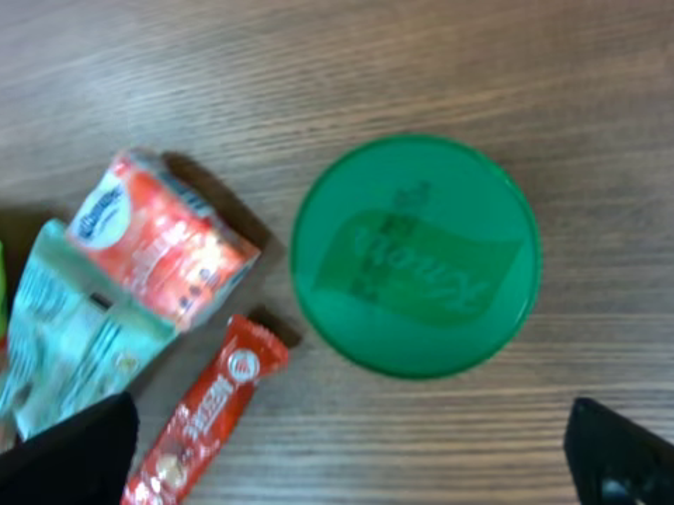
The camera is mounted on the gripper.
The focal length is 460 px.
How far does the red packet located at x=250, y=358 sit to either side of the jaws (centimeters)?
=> Probably 4.7 centimeters to the left.
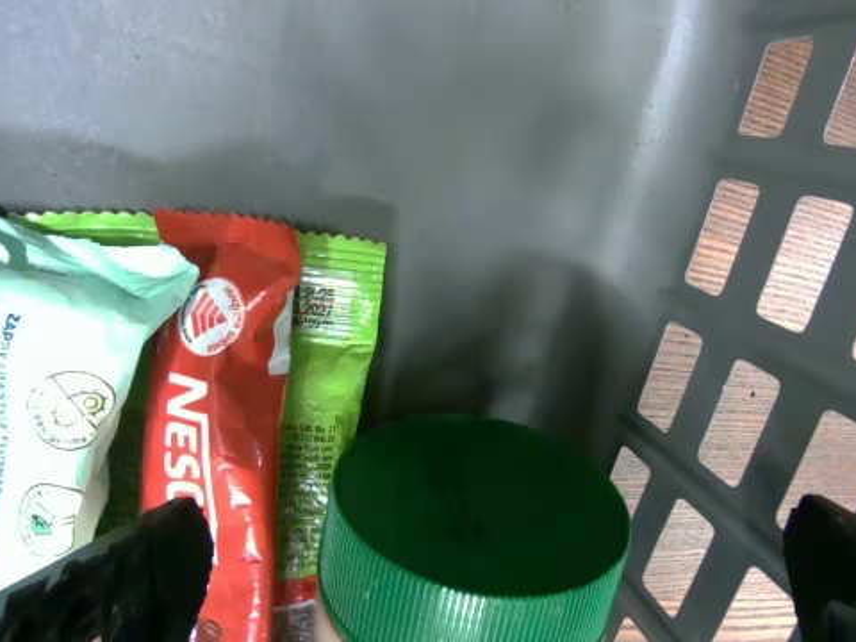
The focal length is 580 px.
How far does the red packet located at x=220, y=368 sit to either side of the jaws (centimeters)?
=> Probably 5.4 centimeters to the left.
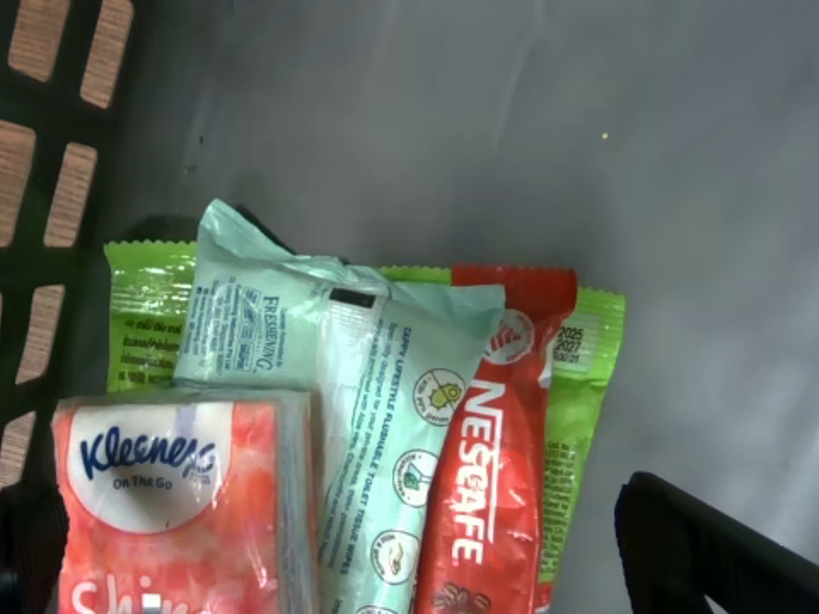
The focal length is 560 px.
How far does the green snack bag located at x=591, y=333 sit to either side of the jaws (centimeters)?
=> Probably 6.8 centimeters to the right.
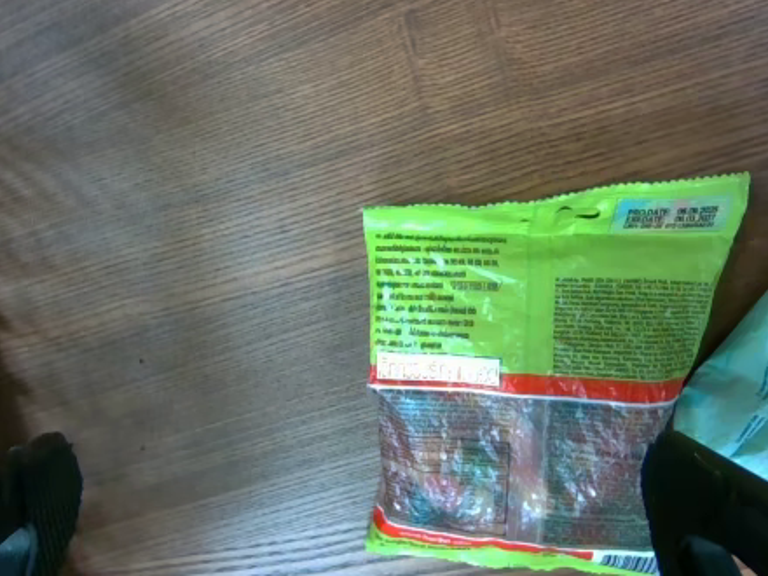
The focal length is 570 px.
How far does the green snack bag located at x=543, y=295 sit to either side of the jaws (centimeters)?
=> Probably 6.9 centimeters to the right.
